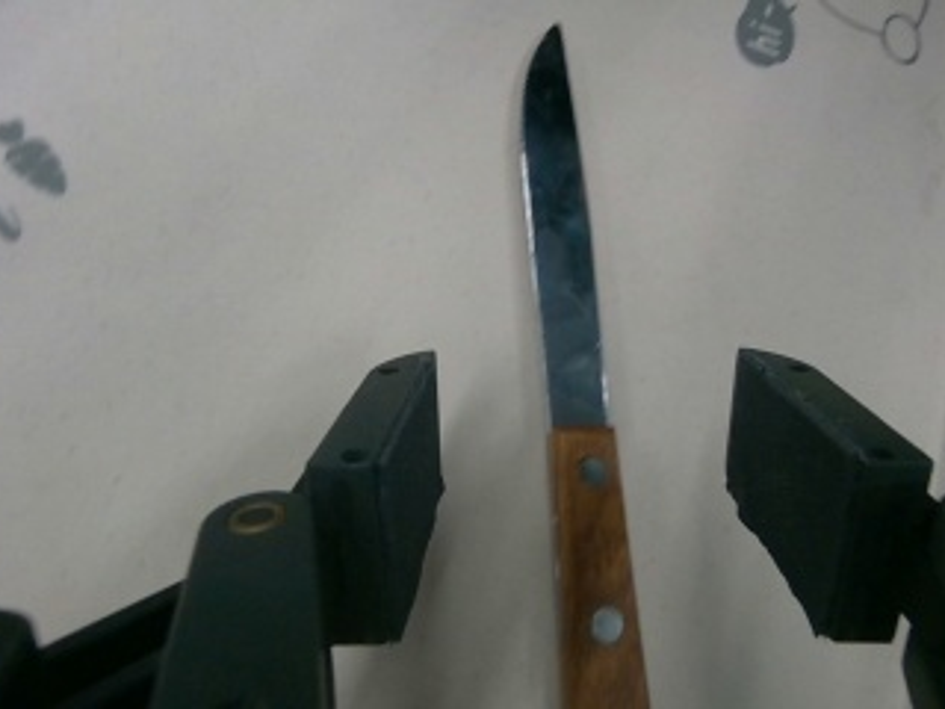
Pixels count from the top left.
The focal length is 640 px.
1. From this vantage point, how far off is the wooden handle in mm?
93 mm.
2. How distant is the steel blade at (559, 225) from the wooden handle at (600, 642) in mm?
92 mm.
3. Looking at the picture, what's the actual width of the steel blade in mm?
14 mm.
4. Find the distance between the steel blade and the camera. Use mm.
150 mm.
